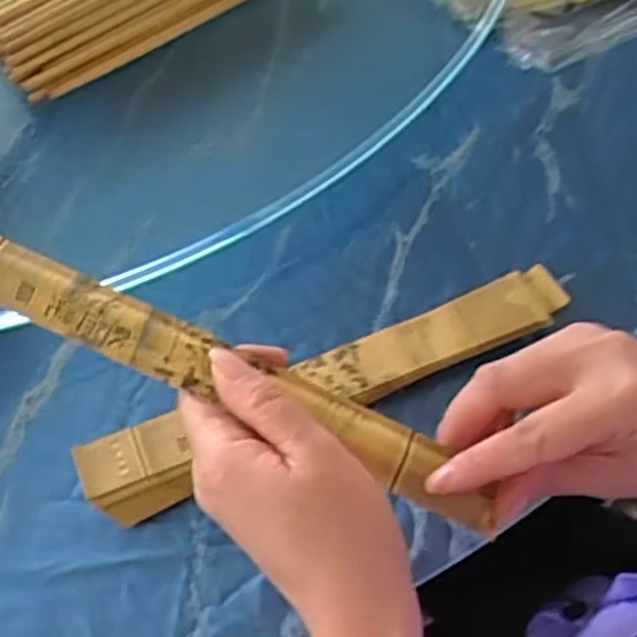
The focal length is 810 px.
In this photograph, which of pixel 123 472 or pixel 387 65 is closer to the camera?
pixel 123 472

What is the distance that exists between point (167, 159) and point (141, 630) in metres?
0.294

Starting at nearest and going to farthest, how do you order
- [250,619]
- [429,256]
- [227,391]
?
[227,391]
[250,619]
[429,256]

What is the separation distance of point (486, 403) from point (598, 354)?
4.6 cm

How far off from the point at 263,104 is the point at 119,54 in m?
0.102

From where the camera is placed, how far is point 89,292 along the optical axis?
0.333 meters

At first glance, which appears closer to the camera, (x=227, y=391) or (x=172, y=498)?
(x=227, y=391)

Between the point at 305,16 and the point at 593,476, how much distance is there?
16.12 inches

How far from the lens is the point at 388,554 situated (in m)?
0.286

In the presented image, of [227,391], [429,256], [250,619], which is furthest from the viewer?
[429,256]

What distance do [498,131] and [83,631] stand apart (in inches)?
15.73

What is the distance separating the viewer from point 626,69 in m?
0.584

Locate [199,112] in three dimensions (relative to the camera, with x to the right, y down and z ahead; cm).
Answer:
(-8.0, -13.9, 55.1)

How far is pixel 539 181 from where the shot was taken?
531mm

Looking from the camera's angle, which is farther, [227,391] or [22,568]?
[22,568]

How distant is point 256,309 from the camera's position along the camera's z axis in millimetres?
477

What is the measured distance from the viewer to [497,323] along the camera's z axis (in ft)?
1.477

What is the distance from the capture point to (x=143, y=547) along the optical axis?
40.1 cm

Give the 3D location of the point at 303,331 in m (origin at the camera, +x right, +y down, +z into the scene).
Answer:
(-0.009, 0.008, 0.468)

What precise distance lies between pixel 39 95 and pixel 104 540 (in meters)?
0.290

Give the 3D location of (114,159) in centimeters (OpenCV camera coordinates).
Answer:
(-13.0, -10.1, 51.7)

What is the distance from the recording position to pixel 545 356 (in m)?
0.321

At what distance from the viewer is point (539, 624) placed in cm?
51.0
